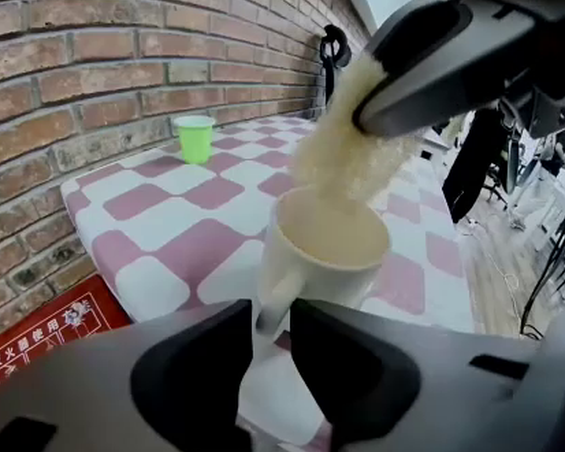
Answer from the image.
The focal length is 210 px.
- Which is closest to the camera between the checkered table at (164, 251) and the scrubber at (349, 155)? Answer in a sentence.
- In the depth comparison of the checkered table at (164, 251) and the scrubber at (349, 155), the closer one is the scrubber.
- Which is closest to the camera between pixel (158, 60) and pixel (356, 200)? Answer in a sentence.
- In the depth comparison of pixel (158, 60) and pixel (356, 200), the closer one is pixel (356, 200).
- Which is closest to the camera between pixel (303, 256) and pixel (216, 26)? Answer in a sentence.
- In the depth comparison of pixel (303, 256) and pixel (216, 26), the closer one is pixel (303, 256).
- Which is closest to the camera between pixel (298, 115) and pixel (253, 258)? Answer in a sentence.
- In the depth comparison of pixel (298, 115) and pixel (253, 258), the closer one is pixel (253, 258).
- How far off is the scrubber at (349, 155) from the checkered table at (164, 251)? In centimeters, please. Answer in a sentence.
- Measured in 3D, the distance from the checkered table at (164, 251) to the scrubber at (349, 155) is 20.4 cm.
